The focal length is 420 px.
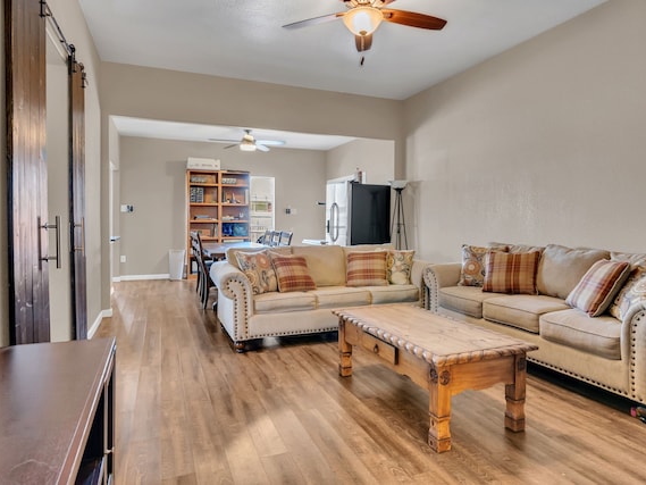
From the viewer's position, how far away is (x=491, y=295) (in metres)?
3.65

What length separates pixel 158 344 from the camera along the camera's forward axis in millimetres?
3921

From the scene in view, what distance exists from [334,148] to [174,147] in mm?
3234

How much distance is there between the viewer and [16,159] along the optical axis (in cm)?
193

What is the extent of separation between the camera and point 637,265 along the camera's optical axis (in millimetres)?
2846

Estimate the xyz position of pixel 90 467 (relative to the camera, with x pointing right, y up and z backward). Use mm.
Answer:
(-702, -679, -1307)

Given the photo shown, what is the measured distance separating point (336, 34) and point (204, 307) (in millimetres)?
3565

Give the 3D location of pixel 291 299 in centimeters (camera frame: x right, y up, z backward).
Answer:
(-29, -52, -386)

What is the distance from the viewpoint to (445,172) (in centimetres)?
546

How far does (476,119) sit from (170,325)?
164 inches

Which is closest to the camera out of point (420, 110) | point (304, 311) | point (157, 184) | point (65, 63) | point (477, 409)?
point (477, 409)

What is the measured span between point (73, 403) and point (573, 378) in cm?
304

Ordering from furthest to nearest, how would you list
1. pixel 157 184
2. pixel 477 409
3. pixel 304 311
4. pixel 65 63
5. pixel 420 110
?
1. pixel 157 184
2. pixel 420 110
3. pixel 304 311
4. pixel 65 63
5. pixel 477 409

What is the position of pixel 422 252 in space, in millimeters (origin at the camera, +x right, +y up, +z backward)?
(1424, -145, -5975)

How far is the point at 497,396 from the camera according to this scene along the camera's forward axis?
8.95 feet

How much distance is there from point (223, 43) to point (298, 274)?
2.48 metres

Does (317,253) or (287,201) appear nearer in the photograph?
(317,253)

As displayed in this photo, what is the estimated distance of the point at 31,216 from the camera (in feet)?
6.98

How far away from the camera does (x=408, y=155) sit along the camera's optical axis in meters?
6.25

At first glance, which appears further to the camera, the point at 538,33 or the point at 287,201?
the point at 287,201

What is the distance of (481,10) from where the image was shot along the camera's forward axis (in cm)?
362

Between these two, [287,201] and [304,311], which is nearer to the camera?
[304,311]

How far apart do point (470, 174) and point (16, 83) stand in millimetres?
4409
